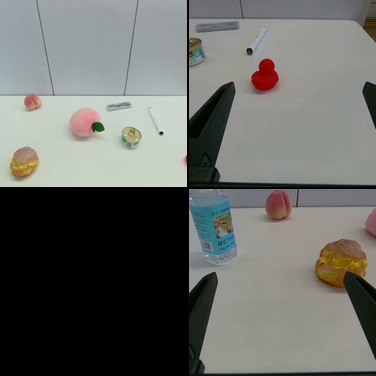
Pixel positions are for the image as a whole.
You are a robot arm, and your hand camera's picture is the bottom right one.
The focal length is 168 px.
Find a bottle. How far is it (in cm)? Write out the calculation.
Pixel: (213, 228)
Opposite edges: (195, 227), (232, 222)
Size in the image = √((232 − 195)² + (227 − 222)²) = 37 px
Physical size ≈ 6.2 cm
Depth = focal length × physical size ÷ size in the image = 168 × 6.2 ÷ 37 = 28.2 cm
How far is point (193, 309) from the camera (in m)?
0.083
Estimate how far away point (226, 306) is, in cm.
24.0
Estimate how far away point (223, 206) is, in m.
0.267
